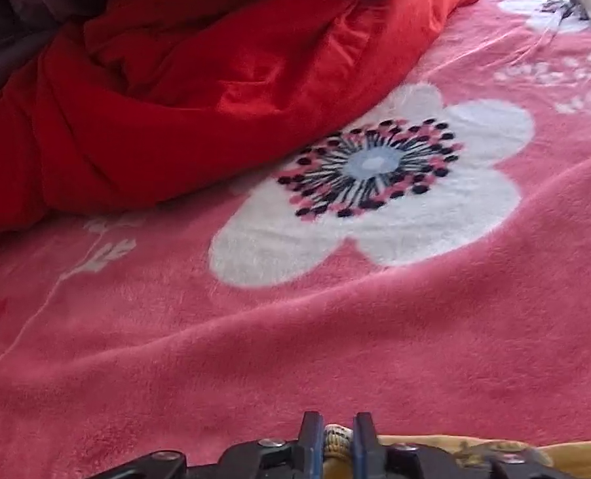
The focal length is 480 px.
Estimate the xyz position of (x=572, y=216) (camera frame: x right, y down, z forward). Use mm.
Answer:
(139, -16, 220)

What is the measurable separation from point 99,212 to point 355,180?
18.6 centimetres

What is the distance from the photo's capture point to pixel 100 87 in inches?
12.54

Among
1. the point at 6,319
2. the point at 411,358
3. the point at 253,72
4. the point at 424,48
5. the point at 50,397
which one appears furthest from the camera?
the point at 424,48

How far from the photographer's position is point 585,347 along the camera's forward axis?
167 millimetres

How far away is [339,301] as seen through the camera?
214 mm

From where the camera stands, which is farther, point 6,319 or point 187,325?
point 6,319

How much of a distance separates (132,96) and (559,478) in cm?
33.8

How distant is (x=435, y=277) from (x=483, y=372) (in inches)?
2.03

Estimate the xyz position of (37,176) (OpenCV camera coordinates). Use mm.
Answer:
(-197, -54, 334)

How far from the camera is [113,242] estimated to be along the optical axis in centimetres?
31.6

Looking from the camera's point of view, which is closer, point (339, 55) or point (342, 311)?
point (342, 311)

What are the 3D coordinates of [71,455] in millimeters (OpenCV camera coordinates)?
(-106, 95, 192)

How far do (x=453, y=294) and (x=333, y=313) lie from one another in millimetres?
53

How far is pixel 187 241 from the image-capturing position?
0.30m

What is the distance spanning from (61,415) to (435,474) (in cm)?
19.9

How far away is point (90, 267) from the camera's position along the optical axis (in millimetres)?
300

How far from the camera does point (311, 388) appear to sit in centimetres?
19.1

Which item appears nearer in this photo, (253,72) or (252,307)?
(252,307)

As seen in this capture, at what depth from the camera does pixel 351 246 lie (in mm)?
253

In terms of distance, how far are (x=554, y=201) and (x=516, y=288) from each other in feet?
0.21

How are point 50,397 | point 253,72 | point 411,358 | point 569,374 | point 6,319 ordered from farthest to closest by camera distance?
point 253,72
point 6,319
point 50,397
point 411,358
point 569,374

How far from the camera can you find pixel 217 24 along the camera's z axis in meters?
0.33
